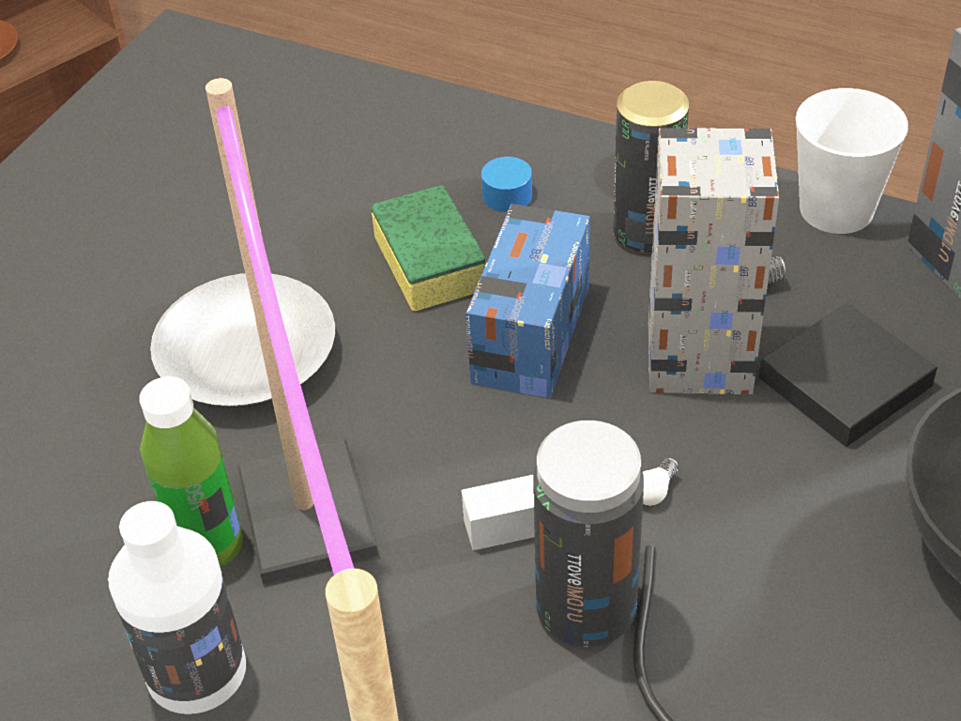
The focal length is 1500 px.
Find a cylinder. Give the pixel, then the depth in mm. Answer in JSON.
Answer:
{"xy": [506, 183], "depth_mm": 1216}

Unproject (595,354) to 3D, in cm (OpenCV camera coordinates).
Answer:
(8.6, -0.5, 111.5)

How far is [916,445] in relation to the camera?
0.963 meters

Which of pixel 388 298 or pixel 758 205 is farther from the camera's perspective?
pixel 388 298

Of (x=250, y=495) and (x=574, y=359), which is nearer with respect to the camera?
(x=250, y=495)

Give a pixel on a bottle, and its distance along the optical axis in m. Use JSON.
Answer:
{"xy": [189, 467], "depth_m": 0.920}

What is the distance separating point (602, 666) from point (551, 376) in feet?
0.748

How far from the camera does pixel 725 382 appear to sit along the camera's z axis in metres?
1.073

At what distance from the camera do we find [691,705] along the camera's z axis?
91.1 centimetres

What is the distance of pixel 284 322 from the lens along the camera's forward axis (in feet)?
3.755

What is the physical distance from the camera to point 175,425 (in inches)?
35.56

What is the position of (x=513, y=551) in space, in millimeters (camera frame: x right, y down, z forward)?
(22, 127, 995)

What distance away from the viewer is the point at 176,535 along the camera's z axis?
83.9 cm

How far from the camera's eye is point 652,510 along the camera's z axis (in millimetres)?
1014

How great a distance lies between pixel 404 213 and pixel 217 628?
16.37 inches

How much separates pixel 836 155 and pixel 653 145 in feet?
0.464

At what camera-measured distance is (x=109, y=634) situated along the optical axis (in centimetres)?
96.4

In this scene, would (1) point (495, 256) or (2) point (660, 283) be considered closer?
(2) point (660, 283)

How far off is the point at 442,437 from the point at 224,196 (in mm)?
330
